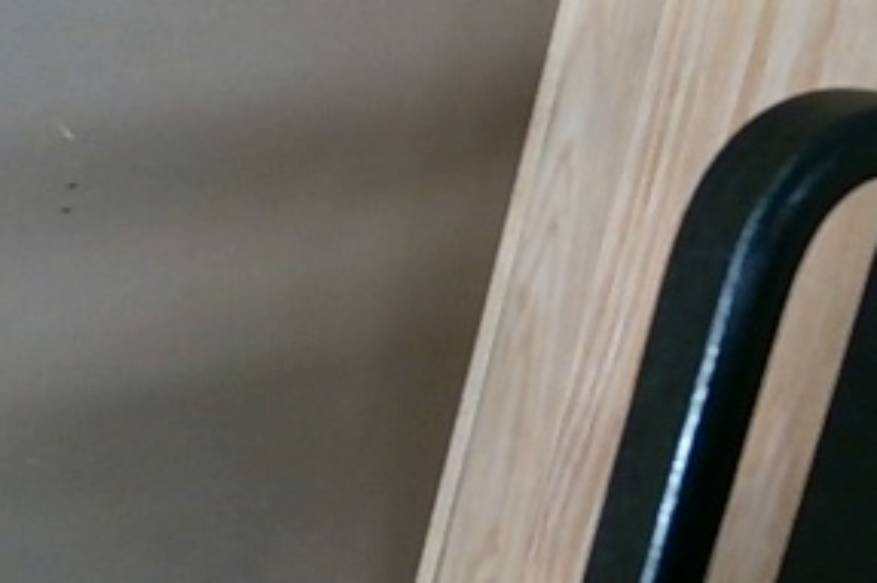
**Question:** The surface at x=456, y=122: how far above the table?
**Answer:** It's 0 mm up.

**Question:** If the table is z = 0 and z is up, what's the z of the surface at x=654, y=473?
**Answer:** It's 255 mm up.

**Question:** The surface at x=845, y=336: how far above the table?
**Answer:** Its height is 229 mm.

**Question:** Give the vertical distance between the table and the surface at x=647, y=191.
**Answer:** It's 165 mm up.

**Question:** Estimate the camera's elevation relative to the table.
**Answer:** It's 353 mm up.

